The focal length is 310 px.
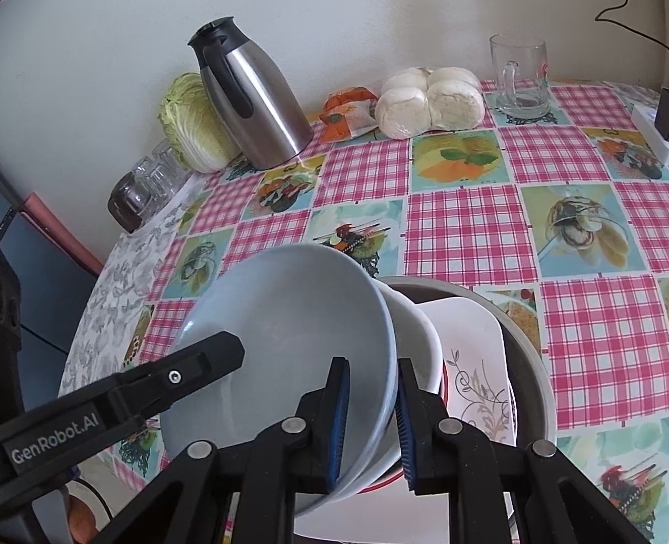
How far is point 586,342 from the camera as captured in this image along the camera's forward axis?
0.578 ft

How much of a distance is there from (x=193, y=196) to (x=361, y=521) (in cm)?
62.4

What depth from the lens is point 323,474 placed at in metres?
0.064

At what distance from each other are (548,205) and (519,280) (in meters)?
0.100

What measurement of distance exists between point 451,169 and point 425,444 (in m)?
0.332

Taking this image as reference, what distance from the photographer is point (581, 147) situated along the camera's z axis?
10.72 inches

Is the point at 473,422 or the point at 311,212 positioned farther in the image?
the point at 311,212

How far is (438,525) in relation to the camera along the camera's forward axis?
5.18 inches

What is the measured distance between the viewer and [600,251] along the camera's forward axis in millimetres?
206

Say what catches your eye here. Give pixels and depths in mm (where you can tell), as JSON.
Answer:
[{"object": "steel jug", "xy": [255, 96], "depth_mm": 407}, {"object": "white square plate", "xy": [473, 353], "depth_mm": 189}, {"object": "cabbage", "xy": [195, 126], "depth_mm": 480}, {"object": "grey-blue bowl", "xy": [286, 322], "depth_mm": 157}, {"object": "glass mug", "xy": [520, 75]}, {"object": "round metal pan", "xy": [533, 372], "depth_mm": 161}]

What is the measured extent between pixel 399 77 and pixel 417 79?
0.026 m

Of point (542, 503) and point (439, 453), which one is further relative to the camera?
point (439, 453)

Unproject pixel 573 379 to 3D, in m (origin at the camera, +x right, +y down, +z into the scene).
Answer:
(0.174, 0.079, 0.167)

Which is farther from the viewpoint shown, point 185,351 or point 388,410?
point 185,351

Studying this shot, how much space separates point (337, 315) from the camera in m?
0.141

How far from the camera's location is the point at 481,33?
392 millimetres

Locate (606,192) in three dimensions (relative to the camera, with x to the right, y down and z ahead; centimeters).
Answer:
(28.9, -9.2, 23.0)

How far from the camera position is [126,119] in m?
0.659
